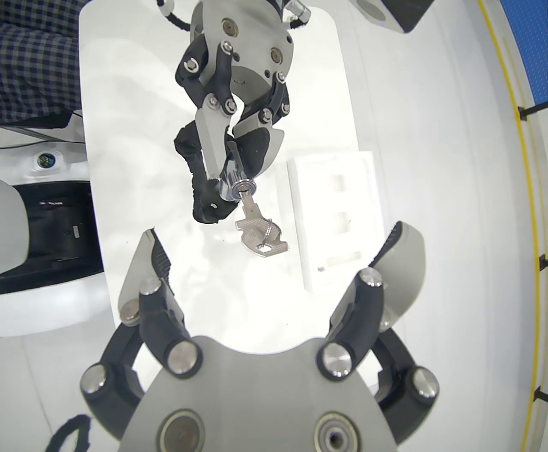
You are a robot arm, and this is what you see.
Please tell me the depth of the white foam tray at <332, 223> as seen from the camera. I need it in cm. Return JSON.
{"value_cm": 47.2}

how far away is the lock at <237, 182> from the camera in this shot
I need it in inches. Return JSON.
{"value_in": 5.7}

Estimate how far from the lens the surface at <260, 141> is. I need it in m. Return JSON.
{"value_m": 0.158}

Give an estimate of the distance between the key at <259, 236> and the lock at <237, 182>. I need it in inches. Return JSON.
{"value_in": 1.7}

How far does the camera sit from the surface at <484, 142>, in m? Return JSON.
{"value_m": 1.591}

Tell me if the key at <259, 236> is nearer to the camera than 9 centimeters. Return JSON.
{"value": false}

